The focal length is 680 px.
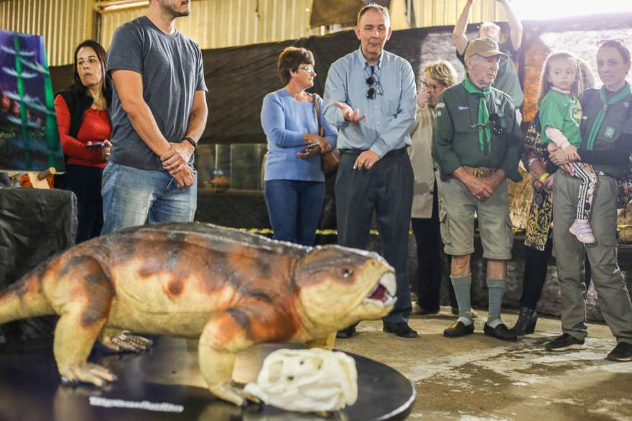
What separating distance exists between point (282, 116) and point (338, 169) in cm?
57

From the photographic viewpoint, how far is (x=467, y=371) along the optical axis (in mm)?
3203

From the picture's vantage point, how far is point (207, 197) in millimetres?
6859

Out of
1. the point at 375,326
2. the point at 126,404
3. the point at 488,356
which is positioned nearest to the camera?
the point at 126,404

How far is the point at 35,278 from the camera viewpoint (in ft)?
4.84

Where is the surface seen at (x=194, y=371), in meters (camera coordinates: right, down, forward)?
(-0.28, 0.37, 1.54)

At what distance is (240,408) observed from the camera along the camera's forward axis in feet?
4.20

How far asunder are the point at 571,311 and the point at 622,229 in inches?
49.7

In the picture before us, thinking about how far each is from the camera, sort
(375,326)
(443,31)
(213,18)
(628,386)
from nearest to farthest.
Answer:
(628,386) → (375,326) → (443,31) → (213,18)

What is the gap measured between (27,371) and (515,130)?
3.24m

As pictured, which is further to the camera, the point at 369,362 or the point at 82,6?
the point at 82,6

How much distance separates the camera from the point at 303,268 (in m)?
1.33

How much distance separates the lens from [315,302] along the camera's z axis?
1.31 meters

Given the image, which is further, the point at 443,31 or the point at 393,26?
the point at 393,26

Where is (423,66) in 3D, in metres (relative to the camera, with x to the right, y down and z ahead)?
(0.87, -1.17, 5.50)

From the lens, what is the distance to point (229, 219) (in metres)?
6.64

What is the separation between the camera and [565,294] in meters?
3.81

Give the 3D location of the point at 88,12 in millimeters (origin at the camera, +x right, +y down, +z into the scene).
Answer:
(-3777, -3287, 11266)

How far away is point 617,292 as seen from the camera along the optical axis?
3.58 meters

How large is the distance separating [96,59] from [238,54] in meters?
2.91

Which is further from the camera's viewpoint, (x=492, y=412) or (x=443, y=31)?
(x=443, y=31)

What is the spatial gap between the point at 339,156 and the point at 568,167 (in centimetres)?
143

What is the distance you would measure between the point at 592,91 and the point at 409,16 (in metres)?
4.96
